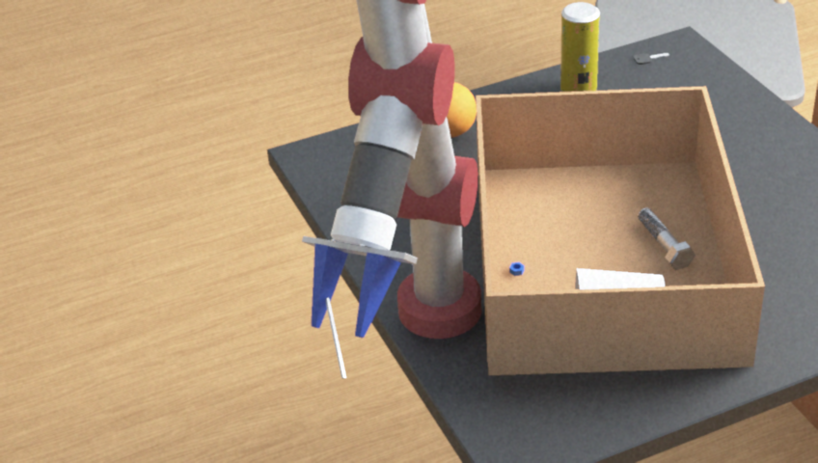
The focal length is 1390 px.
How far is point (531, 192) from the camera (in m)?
1.85
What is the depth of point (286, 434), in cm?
278.1
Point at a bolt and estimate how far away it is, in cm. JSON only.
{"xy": [667, 240], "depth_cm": 171.6}
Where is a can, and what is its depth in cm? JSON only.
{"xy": [579, 47], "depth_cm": 196.4}
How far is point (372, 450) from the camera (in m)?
2.73
